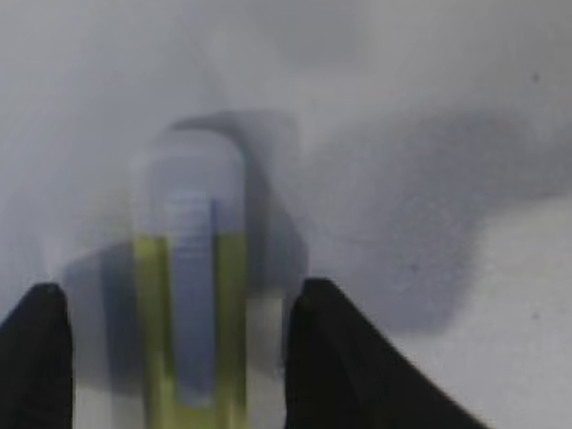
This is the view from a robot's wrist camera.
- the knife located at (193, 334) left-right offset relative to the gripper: right: 0.2 centimeters
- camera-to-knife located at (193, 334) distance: 11.2 centimeters
